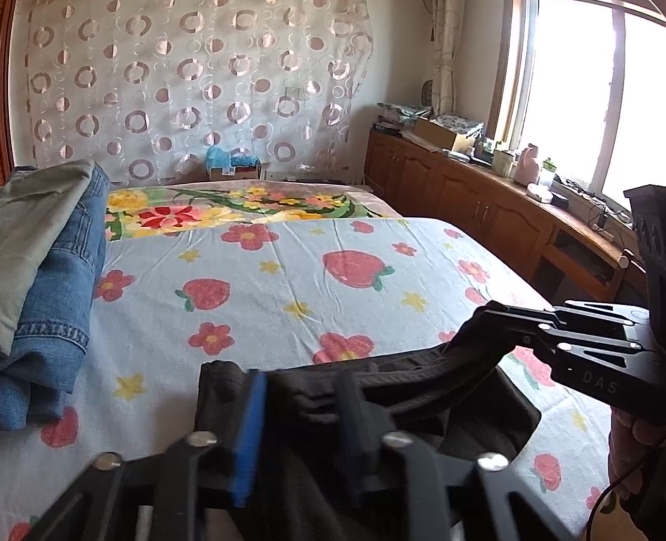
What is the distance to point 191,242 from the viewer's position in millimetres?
332

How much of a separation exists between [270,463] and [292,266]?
0.215 meters

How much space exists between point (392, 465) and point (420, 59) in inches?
96.42

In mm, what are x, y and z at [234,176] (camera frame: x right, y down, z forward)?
(-517, -515, 1622)

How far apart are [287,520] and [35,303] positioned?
18.0cm

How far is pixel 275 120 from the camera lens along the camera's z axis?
1765 mm

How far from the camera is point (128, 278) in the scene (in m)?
0.261

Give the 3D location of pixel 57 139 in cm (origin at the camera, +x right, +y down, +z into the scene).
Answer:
(-152.7, -82.1, 120.3)

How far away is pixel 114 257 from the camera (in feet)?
0.937

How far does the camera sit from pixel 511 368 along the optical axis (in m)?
0.249

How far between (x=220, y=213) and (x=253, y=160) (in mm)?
886

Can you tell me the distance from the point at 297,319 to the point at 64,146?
1.948m

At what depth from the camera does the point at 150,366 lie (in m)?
0.187

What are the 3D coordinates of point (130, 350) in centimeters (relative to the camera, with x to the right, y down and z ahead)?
(-14.6, 5.6, 19.4)

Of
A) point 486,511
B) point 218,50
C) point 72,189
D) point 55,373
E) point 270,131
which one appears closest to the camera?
point 486,511

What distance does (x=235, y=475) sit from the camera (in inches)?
2.31

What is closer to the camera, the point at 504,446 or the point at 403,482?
the point at 403,482

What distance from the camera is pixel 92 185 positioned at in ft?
0.751

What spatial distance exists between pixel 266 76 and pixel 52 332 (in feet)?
6.213

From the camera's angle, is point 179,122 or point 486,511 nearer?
point 486,511

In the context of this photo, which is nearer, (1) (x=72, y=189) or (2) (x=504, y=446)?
(2) (x=504, y=446)

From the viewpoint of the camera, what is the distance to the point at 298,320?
0.257m

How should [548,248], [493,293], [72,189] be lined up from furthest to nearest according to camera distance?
[548,248] > [493,293] > [72,189]
